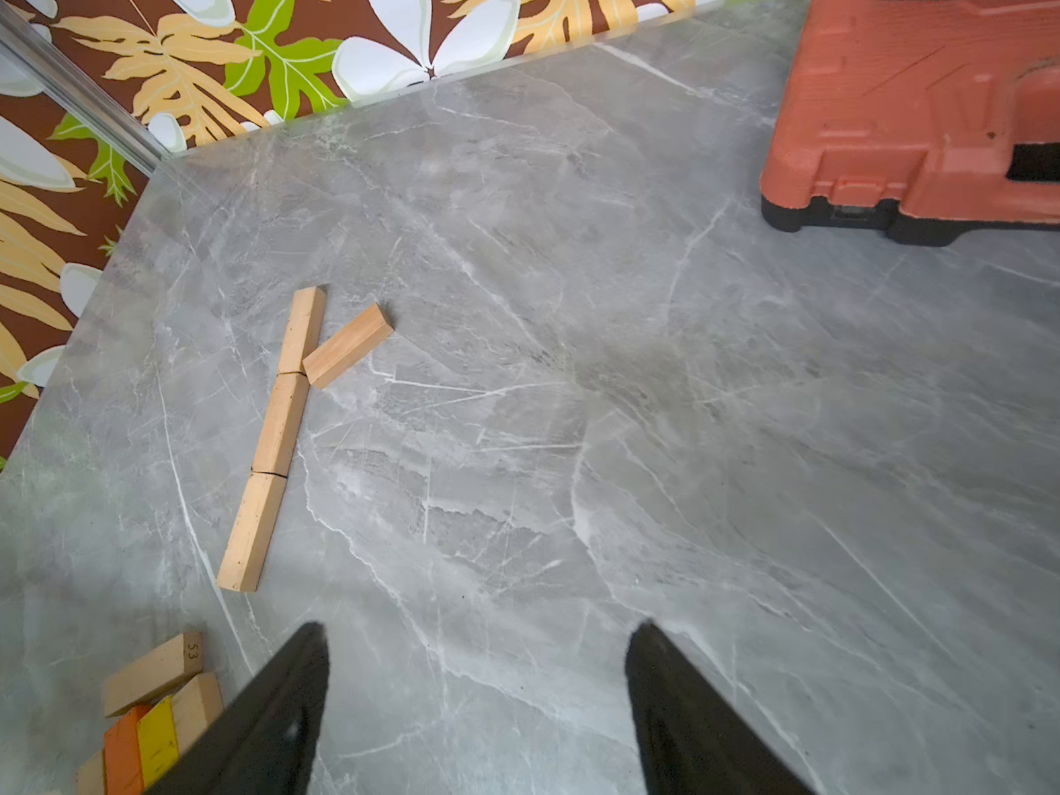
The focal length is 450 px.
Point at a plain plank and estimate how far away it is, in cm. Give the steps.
Location: (366, 331)
Edge pixels: (308, 377), (384, 317)
Apparent span = sqrt((384 - 308)**2 + (377 - 317)**2) = 97 px
Physical span ~ 7.5 cm
Depth = focal length * physical span / apparent span = 450 * 7.5 / 97 = 34.8 cm
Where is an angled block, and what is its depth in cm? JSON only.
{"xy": [263, 494], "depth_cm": 32.8}
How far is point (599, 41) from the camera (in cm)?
38.5
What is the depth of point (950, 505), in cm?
19.6
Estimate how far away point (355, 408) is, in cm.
34.3
